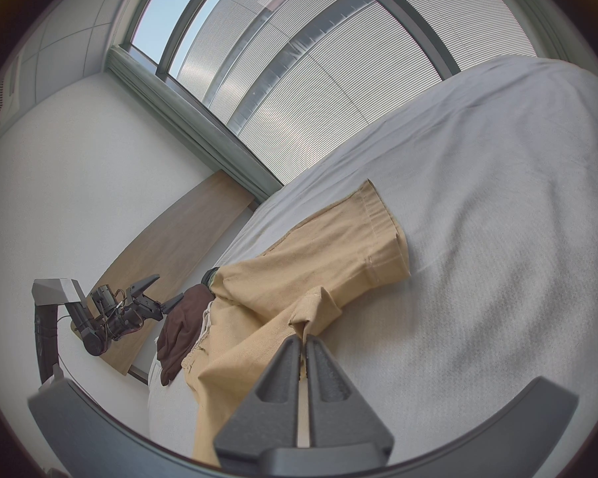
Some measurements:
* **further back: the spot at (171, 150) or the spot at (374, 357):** the spot at (171, 150)
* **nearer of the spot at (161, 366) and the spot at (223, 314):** the spot at (223, 314)
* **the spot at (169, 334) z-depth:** 41.3 centimetres
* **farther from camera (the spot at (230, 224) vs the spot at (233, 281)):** the spot at (230, 224)
